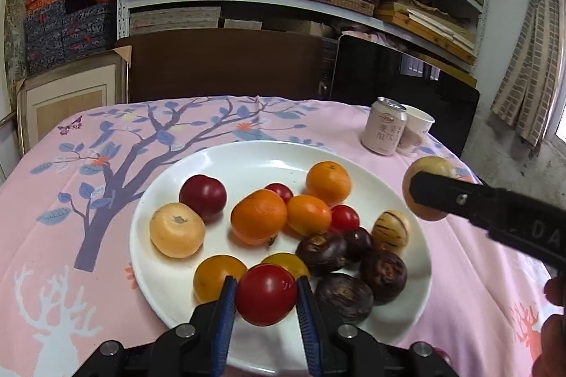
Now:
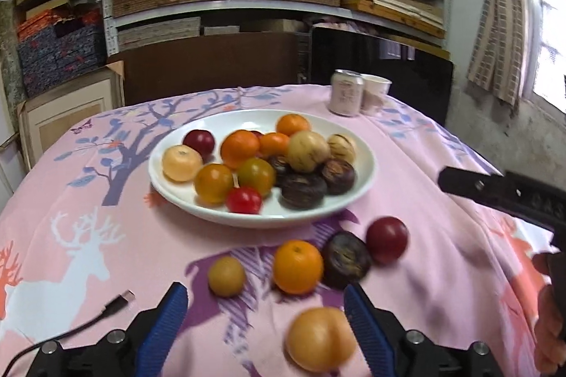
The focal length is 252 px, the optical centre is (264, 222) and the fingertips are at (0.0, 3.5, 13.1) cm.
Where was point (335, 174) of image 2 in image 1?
[385, 280]
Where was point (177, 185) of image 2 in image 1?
[170, 263]
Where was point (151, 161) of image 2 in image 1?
[136, 220]
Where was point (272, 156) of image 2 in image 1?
[304, 238]
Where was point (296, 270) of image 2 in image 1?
out of view
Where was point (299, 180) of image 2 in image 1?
[341, 291]
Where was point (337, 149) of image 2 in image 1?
[389, 237]
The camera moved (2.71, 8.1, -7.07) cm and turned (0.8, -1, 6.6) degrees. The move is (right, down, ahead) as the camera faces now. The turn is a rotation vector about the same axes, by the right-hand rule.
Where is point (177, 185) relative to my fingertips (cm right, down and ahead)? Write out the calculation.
Match in image 1: (170, 263)
Lens distortion: small
With the camera's turn undone = (170, 263) rotated by (-0.8, 1, -6.6) degrees = (180, 277)
Disparity in y = 277 - 185 = 92 px
Pixels from centre = 277 - 222 = 55 px
Depth = (focal length * move down - pixels from centre * move ahead) / disparity = (252 * 8.1 - 55 * (-7.07)) / 92 = (2041.2 - (-388.85)) / 92 = 2430.05 / 92 = 26.4 cm
Right of the camera ~ -9.6 cm
Down from the camera ~ -4.0 cm
From the fingertips = (right, down, depth) - fingertips = (-9.6, -4.0, 26.4) - (0.0, 3.5, 13.1) = (-9.6, -7.5, 13.3) cm
Is that point where the fingertips would close? no
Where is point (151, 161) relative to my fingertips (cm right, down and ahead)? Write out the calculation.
Match in image 1: (136, 220)
Lens distortion: too large to triangulate
Depth ~ 24.8 cm
Right of the camera ~ -12.2 cm
Down from the camera ~ -6.6 cm
From the fingertips = (right, down, depth) - fingertips = (-12.2, -6.6, 24.8) - (0.0, 3.5, 13.1) = (-12.2, -10.1, 11.7) cm
Is that point where the fingertips would close? no
